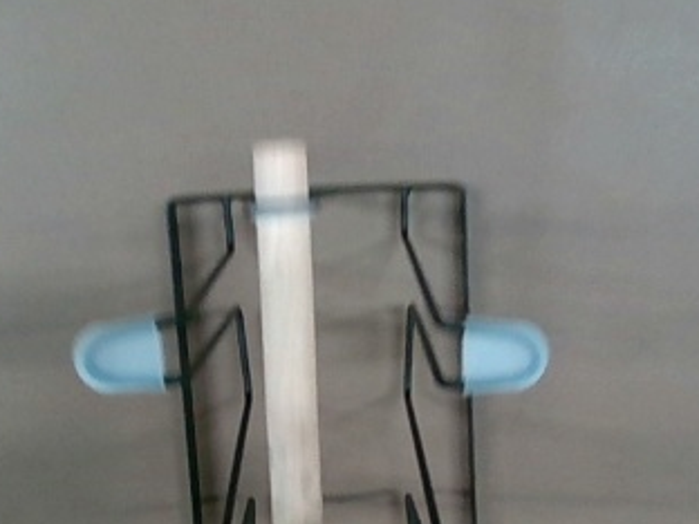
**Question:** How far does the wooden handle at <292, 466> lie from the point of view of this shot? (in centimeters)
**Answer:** approximately 23.0 cm

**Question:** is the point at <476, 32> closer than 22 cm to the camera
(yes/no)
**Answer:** no

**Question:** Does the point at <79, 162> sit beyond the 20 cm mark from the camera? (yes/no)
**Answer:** yes

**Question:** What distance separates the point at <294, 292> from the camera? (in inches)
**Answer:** approximately 8.7 in

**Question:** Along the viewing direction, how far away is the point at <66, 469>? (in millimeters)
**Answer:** approximately 404 mm

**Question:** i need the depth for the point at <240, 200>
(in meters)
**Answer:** approximately 0.389 m

